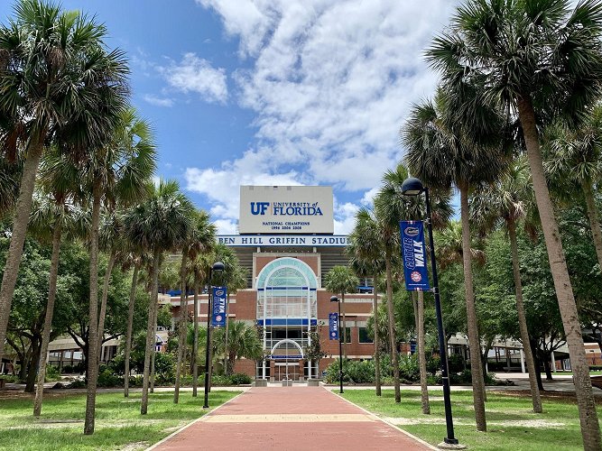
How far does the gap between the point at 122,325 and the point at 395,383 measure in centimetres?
2577

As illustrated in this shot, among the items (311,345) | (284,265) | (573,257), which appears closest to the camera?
(573,257)

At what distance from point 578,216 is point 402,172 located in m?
8.63

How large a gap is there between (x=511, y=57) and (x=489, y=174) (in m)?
5.27

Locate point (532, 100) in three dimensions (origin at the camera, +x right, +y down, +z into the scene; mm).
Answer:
(5683, -3062, 11818)

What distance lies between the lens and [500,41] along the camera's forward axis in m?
11.4

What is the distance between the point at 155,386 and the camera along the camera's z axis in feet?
144

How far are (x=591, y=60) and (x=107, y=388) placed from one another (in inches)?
1685

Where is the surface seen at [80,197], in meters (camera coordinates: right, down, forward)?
(-7.61, -0.98, 16.66)

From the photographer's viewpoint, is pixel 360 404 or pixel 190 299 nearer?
pixel 360 404

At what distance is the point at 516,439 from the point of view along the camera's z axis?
1279 centimetres

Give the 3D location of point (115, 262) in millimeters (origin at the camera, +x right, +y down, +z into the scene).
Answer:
(-13012, 2636, 33894)

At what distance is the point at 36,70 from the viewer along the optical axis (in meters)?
11.0

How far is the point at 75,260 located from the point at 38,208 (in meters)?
13.0

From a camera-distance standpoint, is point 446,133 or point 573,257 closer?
point 446,133

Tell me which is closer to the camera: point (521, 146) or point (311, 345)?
point (521, 146)

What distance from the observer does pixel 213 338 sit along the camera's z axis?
1800 inches

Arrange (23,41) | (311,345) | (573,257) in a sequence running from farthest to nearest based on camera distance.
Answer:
1. (311,345)
2. (573,257)
3. (23,41)

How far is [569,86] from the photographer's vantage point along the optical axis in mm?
11373

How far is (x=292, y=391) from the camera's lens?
37.8 m

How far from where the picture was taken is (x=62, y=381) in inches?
2168

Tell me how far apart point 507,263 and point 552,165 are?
29.4ft

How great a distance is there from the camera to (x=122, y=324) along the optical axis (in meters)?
41.0
